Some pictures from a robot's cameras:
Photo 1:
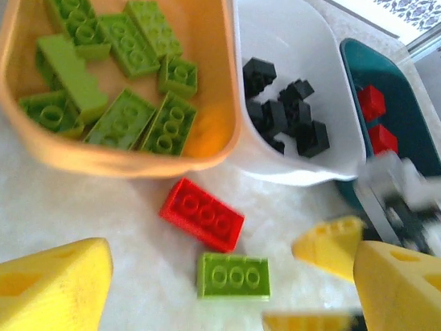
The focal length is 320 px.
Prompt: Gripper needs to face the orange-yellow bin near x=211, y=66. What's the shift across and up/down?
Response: Left 2.1 centimetres, up 0.4 centimetres

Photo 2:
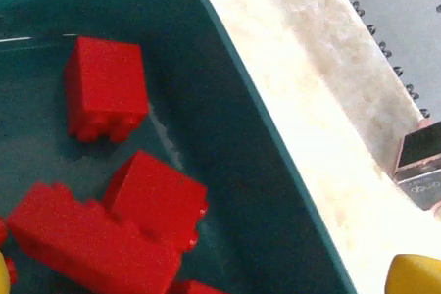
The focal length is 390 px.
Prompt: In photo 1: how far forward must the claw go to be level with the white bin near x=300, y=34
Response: 38.3 centimetres

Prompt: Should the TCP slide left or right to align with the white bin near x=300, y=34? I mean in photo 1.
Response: Right

